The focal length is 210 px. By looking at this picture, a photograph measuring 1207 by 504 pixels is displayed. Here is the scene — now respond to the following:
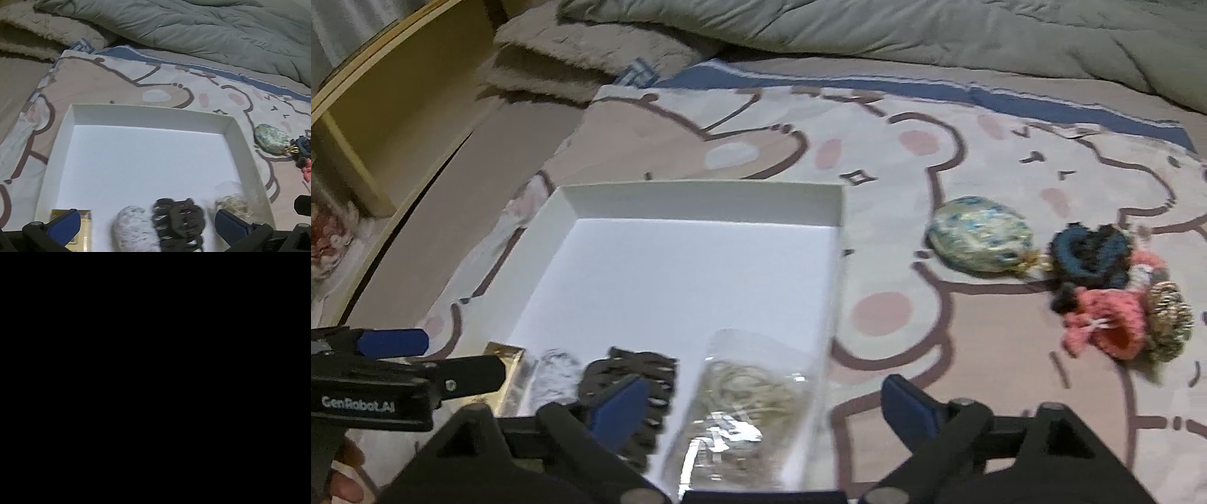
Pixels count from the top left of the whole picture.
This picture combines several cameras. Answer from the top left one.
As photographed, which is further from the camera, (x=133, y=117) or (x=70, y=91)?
(x=70, y=91)

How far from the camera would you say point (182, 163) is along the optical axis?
34.1 centimetres

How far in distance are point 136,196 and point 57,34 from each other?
0.517 meters

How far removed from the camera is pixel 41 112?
0.354m

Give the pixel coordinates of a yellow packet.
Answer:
[85, 234]

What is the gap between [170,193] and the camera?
0.297 m

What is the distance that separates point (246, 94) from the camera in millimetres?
542

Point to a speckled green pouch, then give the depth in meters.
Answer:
[271,141], 0.396 meters

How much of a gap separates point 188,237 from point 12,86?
20.94 inches

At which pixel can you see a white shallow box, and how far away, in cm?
[60,138], 29.4 cm

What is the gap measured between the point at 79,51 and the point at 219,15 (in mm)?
678

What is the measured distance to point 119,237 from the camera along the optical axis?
20.7cm

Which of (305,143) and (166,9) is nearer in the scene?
(305,143)

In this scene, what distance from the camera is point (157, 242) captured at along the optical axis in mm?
205

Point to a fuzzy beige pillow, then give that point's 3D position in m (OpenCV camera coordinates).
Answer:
[38,32], at (-0.335, -0.297, 0.492)

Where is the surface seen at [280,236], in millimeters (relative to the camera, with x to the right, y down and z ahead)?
(62, 50, 75)

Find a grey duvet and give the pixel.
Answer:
(203, 19)

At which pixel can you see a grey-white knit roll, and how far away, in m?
[137, 237], 0.202 m

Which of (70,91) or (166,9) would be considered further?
(166,9)

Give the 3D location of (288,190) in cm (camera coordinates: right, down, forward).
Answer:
(27.0, 11.7, 33.4)

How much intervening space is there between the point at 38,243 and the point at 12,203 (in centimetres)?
23.0

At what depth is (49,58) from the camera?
0.540 metres

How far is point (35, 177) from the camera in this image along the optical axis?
10.63 inches
